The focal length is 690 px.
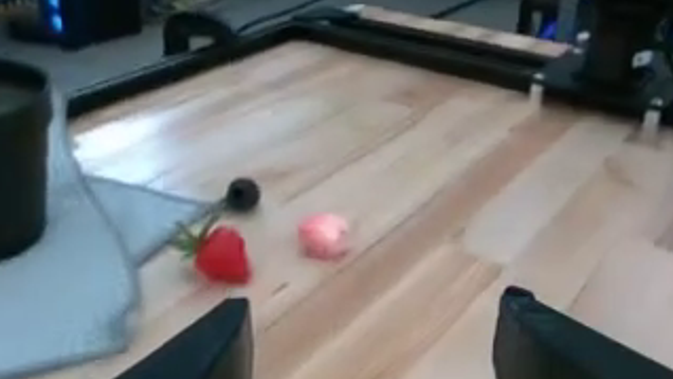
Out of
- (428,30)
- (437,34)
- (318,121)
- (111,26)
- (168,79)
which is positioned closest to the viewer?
(318,121)

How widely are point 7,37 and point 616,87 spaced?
3609mm

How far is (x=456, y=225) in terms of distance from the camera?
48.0cm

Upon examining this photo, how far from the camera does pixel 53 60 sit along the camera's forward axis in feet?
10.873

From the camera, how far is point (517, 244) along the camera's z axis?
463 mm

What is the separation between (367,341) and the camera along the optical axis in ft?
1.214

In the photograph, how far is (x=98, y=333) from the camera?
0.356m

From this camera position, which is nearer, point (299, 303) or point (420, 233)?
point (299, 303)

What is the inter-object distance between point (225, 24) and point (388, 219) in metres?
0.384

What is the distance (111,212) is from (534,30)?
2436 mm

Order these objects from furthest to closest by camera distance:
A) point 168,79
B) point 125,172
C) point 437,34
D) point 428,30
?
point 428,30 > point 437,34 > point 168,79 > point 125,172

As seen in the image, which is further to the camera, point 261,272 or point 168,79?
point 168,79

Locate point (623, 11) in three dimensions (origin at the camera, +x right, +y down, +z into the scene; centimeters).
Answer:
(25.2, -15.7, 61.9)

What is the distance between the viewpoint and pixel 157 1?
4.022m

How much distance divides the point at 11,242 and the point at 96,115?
0.235 meters

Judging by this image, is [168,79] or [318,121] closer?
[318,121]

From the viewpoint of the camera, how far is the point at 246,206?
47.9cm

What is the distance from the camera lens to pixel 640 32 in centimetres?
62.4

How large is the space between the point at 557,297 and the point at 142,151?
34.5 centimetres

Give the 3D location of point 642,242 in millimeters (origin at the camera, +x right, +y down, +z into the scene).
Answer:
(205, 36, 469)

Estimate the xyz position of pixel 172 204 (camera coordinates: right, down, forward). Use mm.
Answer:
(-117, 11, 483)

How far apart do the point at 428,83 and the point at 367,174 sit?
0.227 meters

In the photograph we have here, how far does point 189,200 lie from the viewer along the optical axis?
1.609ft
